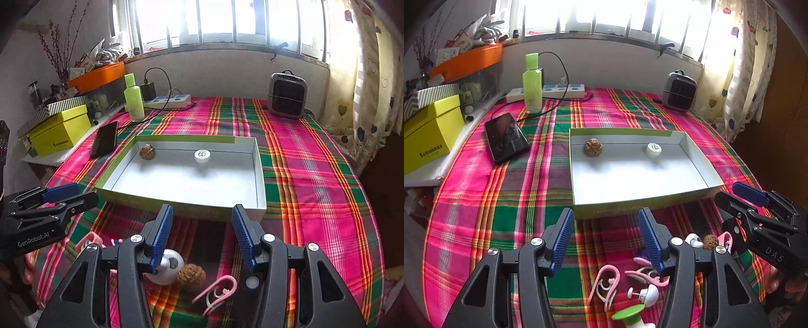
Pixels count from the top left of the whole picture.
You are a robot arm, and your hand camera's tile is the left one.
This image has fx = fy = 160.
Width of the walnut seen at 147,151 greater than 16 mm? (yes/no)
Yes
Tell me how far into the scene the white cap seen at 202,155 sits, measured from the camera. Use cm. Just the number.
25.8
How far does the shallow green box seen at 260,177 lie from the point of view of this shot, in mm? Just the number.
205
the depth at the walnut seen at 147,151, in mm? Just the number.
277
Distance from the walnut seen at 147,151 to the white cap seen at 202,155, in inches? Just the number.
4.1
